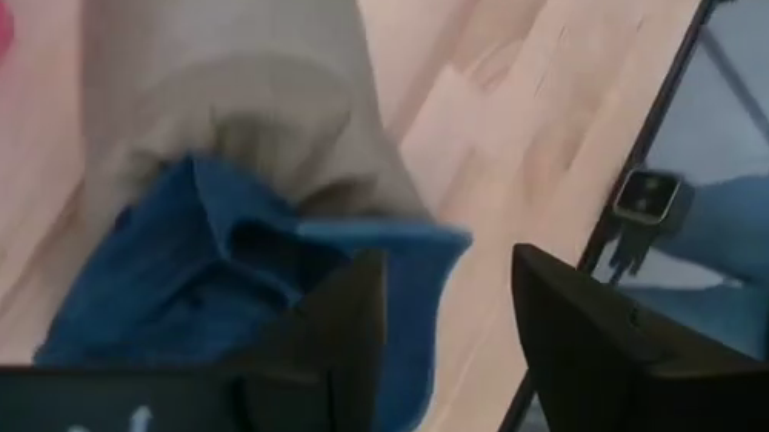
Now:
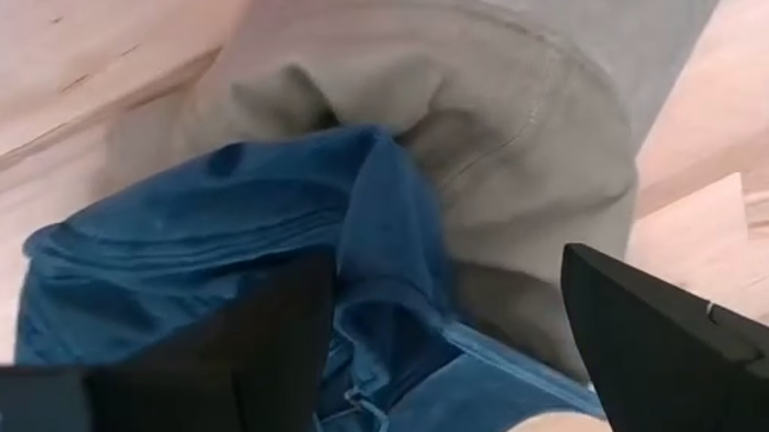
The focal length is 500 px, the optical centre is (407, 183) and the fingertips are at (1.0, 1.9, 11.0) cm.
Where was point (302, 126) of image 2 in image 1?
[153, 177]
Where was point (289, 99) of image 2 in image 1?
[139, 167]
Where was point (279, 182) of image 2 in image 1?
[159, 217]
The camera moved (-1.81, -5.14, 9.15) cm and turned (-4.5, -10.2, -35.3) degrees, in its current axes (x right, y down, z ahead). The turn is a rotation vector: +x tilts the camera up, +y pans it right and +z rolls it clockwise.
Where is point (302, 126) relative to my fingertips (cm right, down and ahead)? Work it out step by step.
Same point in image 1: (153, 177)
Lens distortion: small
Without the rotation = (153, 177) rotated by (4.5, 10.2, 35.3) degrees = (307, 29)
Parallax in y = 29 − 126 = -97 px
Pixels from centre = 29 − 183 = -154 px
Depth = (focal length × move down − pixels from centre × move ahead) / parallax = (500 × (-5.14) − (-154) × 9.15) / (-97) = (-2570 − (-1409.1)) / (-97) = -1160.9 / (-97) = 12.0 cm
Right of the camera = (x − centre x) × depth / focal length = (302 − 407) × 12.0 / 500 = -2.5 cm
Down from the camera = (y − centre y) × depth / focal length = (126 − 183) × 12.0 / 500 = -1.4 cm
From the fingertips = (right, down, depth) − fingertips = (-2.5, -1.4, 12.0) − (1.0, 1.9, 11.0) = (-3.5, -3.3, 1.0) cm
If I closed now, would that point be between the fingertips? no
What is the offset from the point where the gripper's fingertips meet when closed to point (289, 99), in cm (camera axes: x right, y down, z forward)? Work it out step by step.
Same point in image 1: (139, 167)
Lens distortion: small
Without the rotation = (139, 167) rotated by (4.5, 10.2, 35.3) degrees = (302, 13)
Parallax in y = 13 − 99 = -86 px
Pixels from centre = 13 − 183 = -170 px
Depth = (focal length × move down − pixels from centre × move ahead) / parallax = (500 × (-5.14) − (-170) × 9.15) / (-86) = (-2570 − (-1555.5)) / (-86) = -1014.5 / (-86) = 11.8 cm
Right of the camera = (x − centre x) × depth / focal length = (289 − 407) × 11.8 / 500 = -2.8 cm
Down from the camera = (y − centre y) × depth / focal length = (99 − 183) × 11.8 / 500 = -2.0 cm
From the fingertips = (right, down, depth) − fingertips = (-2.8, -2.0, 11.8) − (1.0, 1.9, 11.0) = (-3.8, -3.9, 0.8) cm
If I closed now, would that point be between the fingertips? no
